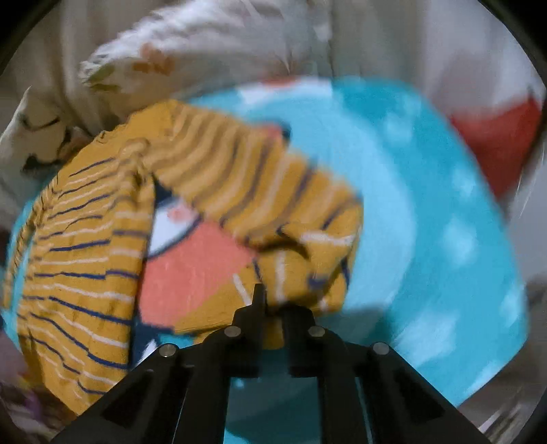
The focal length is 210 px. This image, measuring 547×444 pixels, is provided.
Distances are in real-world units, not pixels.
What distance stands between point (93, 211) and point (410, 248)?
368 millimetres

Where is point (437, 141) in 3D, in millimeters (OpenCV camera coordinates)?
(253, -142, 221)

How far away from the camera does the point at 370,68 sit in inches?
10.67

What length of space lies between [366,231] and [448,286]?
101 millimetres

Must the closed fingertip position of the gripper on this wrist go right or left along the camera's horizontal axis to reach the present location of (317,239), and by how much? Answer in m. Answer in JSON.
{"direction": "right", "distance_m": 0.029}

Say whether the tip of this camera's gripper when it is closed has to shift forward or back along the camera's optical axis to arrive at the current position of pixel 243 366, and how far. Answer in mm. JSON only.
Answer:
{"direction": "back", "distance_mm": 66}

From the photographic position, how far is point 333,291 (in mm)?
141

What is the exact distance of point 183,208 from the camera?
0.662ft

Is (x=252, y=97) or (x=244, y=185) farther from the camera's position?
(x=252, y=97)

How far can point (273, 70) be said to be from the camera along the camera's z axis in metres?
0.283

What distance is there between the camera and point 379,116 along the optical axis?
245 mm

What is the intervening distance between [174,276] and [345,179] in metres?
0.186

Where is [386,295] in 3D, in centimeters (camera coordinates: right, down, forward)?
(9.3, 4.9, 14.5)

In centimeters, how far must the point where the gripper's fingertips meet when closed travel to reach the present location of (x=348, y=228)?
6.9

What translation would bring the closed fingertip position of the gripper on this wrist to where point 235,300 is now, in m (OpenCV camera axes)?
(-0.026, 0.010, 0.011)

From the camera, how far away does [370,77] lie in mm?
292

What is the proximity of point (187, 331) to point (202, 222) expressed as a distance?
0.329 ft

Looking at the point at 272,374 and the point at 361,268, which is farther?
the point at 361,268

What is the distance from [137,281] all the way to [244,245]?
0.111m

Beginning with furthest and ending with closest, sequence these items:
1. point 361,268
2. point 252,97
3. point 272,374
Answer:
point 252,97
point 361,268
point 272,374

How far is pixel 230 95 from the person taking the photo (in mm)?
298

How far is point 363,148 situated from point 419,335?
20.5 centimetres

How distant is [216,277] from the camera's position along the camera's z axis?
167 millimetres

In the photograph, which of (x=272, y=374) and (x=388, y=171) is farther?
(x=388, y=171)

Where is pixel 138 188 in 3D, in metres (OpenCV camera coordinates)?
(-0.155, -0.054, 0.208)

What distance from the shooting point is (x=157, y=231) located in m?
0.193

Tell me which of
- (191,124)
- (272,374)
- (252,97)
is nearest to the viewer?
(272,374)
